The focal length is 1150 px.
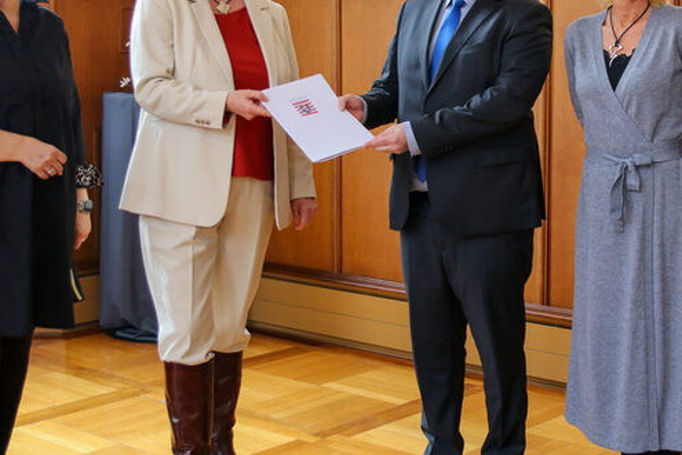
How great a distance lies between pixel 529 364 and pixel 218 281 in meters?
1.83

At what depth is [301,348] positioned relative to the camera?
212 inches

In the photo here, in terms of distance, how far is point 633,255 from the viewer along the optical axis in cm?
294

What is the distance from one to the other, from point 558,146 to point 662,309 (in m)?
1.73

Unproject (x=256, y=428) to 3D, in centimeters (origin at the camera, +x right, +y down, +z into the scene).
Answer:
(-29, 71, 420)

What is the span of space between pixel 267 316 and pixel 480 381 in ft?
4.40

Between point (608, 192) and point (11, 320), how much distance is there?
1576 mm

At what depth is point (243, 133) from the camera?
3.22 meters

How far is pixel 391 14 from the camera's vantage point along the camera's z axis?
16.6 ft

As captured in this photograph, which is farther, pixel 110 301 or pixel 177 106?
pixel 110 301

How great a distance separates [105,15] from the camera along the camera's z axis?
18.8 feet

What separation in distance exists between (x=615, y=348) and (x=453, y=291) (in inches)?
20.7

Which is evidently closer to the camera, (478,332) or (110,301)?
(478,332)

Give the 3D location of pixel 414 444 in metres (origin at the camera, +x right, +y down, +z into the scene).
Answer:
(0.25, 0.74, 4.00)

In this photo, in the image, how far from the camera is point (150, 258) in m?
3.23

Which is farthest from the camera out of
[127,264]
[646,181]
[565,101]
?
[127,264]

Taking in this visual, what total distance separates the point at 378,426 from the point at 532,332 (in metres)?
0.85

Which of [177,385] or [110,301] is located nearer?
[177,385]

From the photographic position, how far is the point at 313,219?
560 cm

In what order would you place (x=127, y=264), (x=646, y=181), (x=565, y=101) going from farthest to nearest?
(x=127, y=264) > (x=565, y=101) > (x=646, y=181)

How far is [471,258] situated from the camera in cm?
320

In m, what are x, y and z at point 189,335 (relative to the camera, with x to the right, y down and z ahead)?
(-0.41, 0.29, 3.22)

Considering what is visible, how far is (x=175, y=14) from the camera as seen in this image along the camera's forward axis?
3.19 metres
